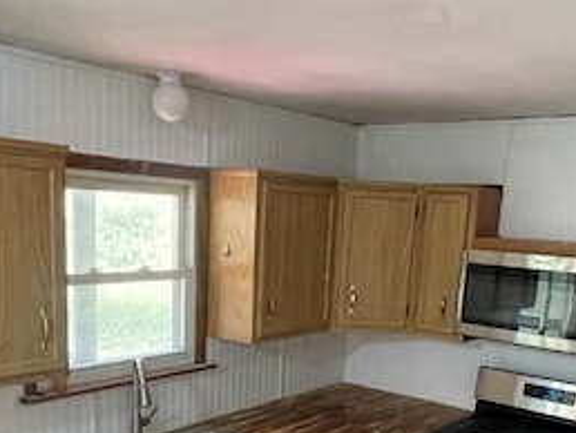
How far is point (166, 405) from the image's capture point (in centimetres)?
301

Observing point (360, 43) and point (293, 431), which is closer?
point (360, 43)

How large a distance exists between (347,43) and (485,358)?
81.5 inches

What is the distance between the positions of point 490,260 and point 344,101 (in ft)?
3.29

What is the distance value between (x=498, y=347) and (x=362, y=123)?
150 cm

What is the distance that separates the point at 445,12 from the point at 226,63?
981 millimetres

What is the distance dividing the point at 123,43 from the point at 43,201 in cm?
58

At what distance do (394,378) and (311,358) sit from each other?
1.69 feet

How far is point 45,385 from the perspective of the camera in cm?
254

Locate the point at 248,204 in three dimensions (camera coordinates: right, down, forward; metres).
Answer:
(-0.17, -0.04, 3.06)

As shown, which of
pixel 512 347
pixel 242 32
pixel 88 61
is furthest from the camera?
pixel 512 347

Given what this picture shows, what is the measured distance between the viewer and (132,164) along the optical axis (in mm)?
2872

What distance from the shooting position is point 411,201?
3.49 meters

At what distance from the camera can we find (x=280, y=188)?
315 cm

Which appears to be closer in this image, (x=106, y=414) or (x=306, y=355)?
(x=106, y=414)

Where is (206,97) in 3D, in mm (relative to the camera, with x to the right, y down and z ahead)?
(-364, -511, 3223)

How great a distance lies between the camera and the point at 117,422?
9.19ft

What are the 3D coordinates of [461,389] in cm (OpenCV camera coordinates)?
(96, 97, 365)

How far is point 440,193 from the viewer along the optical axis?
3462 millimetres

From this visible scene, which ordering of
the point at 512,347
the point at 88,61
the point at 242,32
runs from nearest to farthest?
the point at 242,32
the point at 88,61
the point at 512,347

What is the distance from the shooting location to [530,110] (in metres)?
3.30

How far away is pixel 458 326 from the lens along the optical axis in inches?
130

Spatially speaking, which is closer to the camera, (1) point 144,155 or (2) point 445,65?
(2) point 445,65
